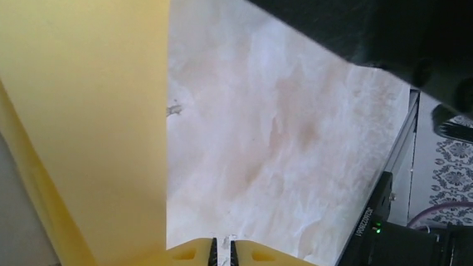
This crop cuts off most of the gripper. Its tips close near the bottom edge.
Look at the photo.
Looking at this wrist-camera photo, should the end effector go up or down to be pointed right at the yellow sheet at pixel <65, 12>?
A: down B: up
B
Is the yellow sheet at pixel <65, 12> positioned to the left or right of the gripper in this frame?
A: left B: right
A
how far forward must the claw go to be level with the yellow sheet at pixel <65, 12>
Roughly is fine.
10 mm
